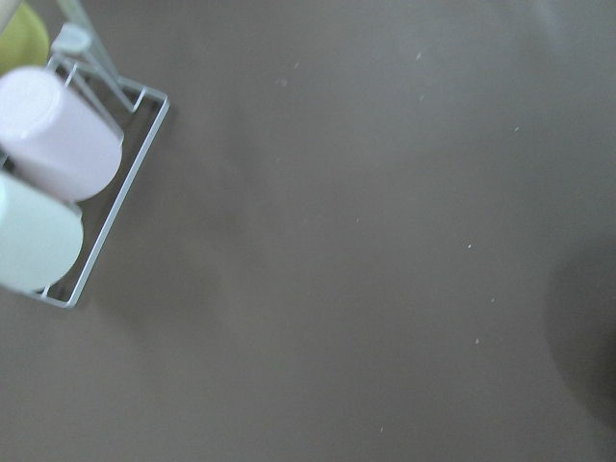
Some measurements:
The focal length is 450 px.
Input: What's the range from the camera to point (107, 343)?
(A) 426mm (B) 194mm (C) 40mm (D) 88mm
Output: (A) 426mm
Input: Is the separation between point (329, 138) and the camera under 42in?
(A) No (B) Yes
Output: (B) Yes
